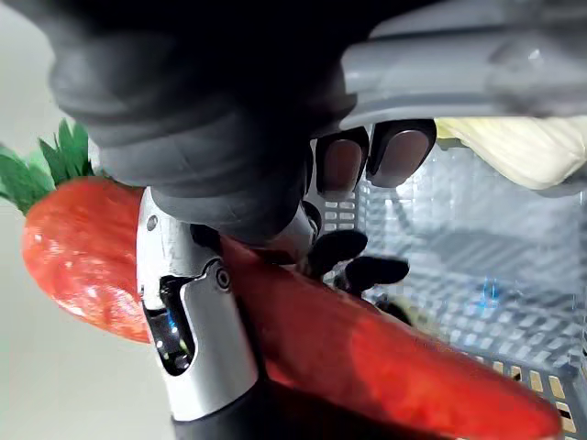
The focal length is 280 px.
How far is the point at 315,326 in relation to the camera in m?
0.12

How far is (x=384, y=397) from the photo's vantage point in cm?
10.7

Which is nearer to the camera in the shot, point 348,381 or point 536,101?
point 536,101

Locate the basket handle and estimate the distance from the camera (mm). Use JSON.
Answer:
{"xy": [459, 62], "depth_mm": 62}

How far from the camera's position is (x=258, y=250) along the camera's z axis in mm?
127

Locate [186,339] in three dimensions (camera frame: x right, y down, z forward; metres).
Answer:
(-0.033, 0.037, 0.093)

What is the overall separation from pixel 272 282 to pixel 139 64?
0.322 feet

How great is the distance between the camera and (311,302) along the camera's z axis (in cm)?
12.2

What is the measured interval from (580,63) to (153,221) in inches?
4.90

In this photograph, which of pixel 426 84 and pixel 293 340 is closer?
pixel 426 84

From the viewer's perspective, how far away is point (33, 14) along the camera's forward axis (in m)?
0.04

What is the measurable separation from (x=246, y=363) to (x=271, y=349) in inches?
0.69

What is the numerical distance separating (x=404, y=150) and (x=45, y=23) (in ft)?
0.31

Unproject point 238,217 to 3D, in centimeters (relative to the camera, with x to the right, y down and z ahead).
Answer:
(-1.4, -0.4, 8.0)

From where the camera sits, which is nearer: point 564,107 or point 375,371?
point 564,107

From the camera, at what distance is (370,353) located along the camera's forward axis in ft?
0.37

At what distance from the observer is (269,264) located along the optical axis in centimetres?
13.1

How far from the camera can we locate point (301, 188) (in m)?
0.09
